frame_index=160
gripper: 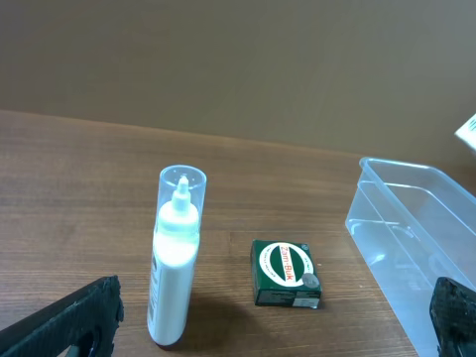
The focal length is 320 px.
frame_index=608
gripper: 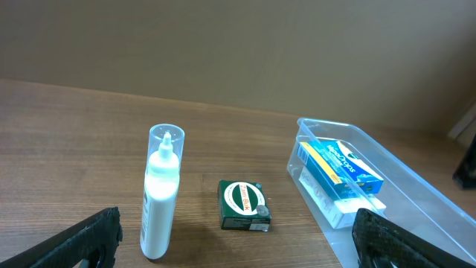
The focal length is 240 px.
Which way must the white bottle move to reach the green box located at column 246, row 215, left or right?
Right

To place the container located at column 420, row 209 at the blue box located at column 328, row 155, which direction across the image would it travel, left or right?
Left

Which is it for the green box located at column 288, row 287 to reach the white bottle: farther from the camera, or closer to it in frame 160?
Closer

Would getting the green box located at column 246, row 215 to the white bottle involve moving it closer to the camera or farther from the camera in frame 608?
Closer

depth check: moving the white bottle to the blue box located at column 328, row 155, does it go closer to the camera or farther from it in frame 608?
Farther

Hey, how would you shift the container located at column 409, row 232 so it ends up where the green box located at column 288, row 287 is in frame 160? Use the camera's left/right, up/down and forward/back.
Left by 116 mm, down by 49 mm, back by 7 mm

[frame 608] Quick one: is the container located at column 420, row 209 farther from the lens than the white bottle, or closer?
Farther

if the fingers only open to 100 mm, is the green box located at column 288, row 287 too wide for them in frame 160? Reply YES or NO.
NO

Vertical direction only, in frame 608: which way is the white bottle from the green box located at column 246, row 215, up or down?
Up

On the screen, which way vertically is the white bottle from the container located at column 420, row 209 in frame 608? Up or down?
Up

